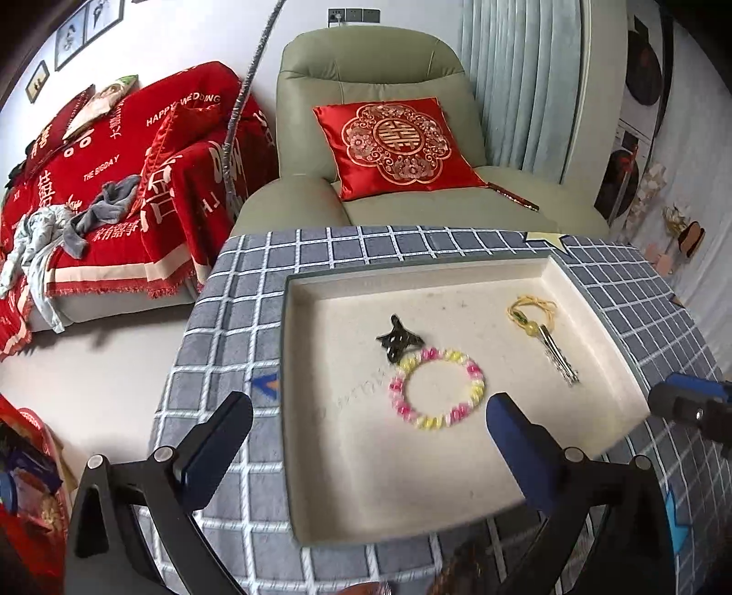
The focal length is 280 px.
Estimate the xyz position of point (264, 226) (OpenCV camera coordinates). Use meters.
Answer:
(-0.185, -0.153, 0.460)

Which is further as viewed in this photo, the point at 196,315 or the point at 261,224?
the point at 261,224

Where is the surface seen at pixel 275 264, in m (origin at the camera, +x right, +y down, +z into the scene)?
(-0.108, -0.056, 0.311)

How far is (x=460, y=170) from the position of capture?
27.51 inches

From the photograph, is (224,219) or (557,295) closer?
(557,295)

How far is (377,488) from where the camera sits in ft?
0.499

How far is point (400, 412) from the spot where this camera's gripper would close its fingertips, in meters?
0.067

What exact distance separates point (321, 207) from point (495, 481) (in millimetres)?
558

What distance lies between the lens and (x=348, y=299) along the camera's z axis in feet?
0.863

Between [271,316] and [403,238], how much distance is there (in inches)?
7.34

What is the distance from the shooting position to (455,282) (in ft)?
0.904

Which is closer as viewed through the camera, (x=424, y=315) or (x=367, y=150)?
(x=424, y=315)

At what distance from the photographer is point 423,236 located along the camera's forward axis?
1.136 ft

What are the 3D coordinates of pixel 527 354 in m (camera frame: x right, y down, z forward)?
(0.139, 0.036, 0.219)

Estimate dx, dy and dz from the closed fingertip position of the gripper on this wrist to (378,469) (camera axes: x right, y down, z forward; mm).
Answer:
(6, 65, 30)

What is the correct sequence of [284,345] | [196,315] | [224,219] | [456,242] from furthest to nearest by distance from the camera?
1. [224,219]
2. [456,242]
3. [196,315]
4. [284,345]

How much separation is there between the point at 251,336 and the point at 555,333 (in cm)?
29.0

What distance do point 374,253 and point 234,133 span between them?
0.462 meters

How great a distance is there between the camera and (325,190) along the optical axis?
669 millimetres

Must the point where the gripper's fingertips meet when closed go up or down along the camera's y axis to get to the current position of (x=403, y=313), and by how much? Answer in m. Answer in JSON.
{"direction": "up", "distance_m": 0.035}

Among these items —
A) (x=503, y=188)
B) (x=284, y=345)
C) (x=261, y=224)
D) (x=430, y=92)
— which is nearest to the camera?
(x=284, y=345)

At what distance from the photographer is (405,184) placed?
2.184 feet

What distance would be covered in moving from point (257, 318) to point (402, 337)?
13.7cm

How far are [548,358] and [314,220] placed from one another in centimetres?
44.1

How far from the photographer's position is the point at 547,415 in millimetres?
178

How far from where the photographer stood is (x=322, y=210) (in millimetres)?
546

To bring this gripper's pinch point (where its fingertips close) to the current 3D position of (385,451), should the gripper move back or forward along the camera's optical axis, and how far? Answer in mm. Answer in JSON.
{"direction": "forward", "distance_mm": 38}
